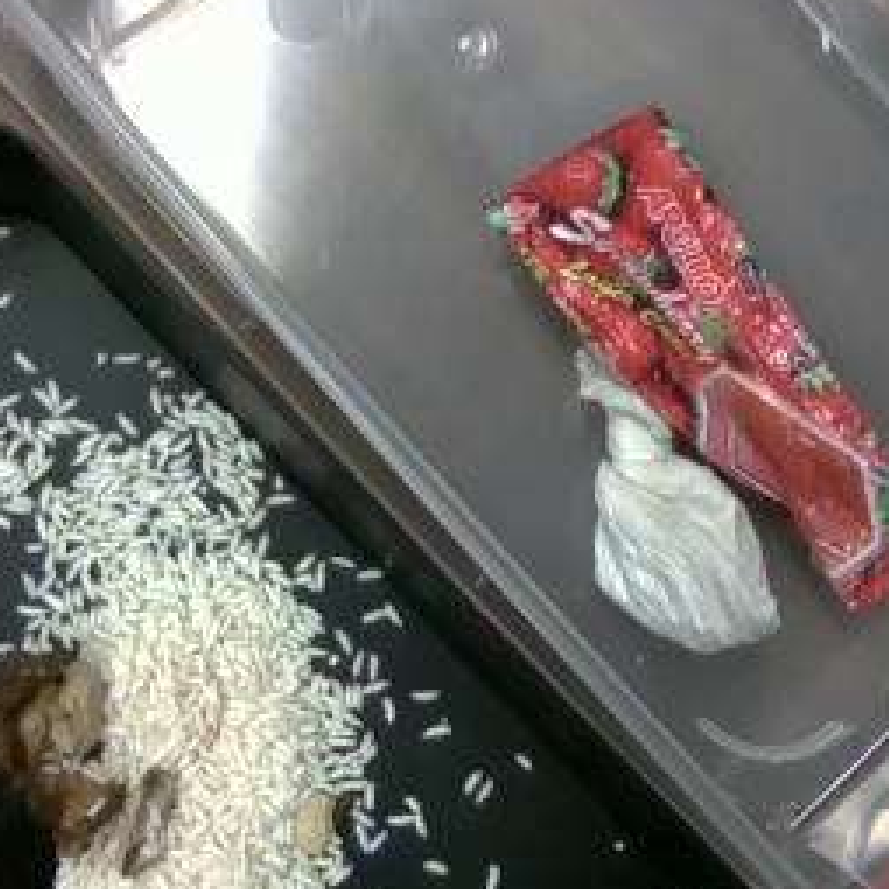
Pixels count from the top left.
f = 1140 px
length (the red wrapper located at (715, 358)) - 13.6 centimeters
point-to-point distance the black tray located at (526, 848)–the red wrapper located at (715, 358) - 12.7 centimeters
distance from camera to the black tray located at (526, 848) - 27.5 centimeters
